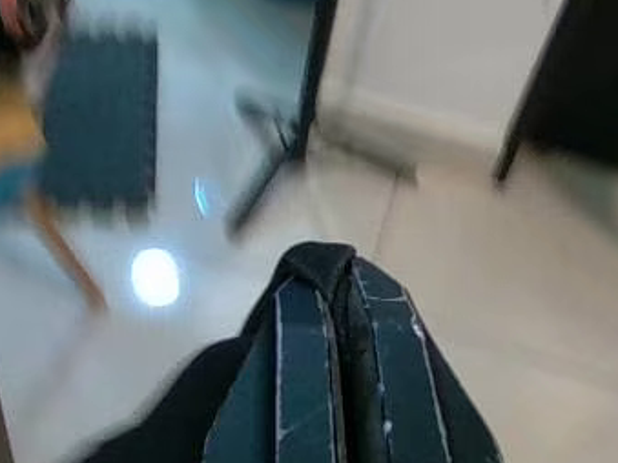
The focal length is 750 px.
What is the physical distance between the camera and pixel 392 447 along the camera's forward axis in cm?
7.2

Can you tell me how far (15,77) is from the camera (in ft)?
2.303

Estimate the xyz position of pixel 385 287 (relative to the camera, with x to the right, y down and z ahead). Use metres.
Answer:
(0.010, 0.007, 0.095)

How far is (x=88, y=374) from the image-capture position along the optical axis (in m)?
1.010

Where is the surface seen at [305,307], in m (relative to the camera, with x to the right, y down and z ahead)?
(-0.001, 0.009, 0.090)

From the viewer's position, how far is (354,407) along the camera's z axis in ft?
0.264

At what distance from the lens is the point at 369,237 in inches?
50.50

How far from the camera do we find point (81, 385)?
99.7 centimetres

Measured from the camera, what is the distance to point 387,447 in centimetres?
7.3

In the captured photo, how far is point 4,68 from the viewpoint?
68.8 cm

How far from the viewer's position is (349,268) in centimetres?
10.1

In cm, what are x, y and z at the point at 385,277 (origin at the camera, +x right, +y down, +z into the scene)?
(1.0, 0.6, 9.7)
